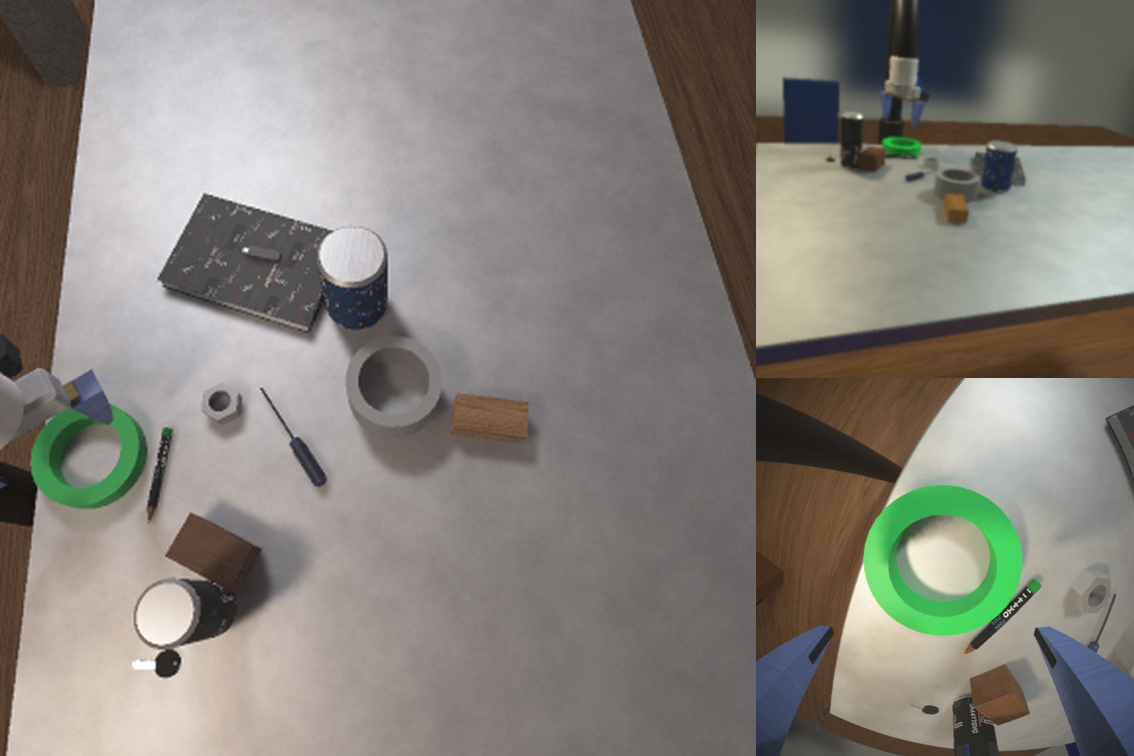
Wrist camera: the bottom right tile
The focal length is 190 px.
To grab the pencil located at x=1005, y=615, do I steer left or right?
Right.

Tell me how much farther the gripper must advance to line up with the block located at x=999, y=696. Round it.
4 centimeters.

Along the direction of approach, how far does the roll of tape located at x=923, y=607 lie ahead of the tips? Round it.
6 centimeters.

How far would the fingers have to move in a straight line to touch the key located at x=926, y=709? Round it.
23 centimeters.

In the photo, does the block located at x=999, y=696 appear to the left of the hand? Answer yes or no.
No.

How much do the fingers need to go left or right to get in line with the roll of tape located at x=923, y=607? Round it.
Left by 1 centimeter.

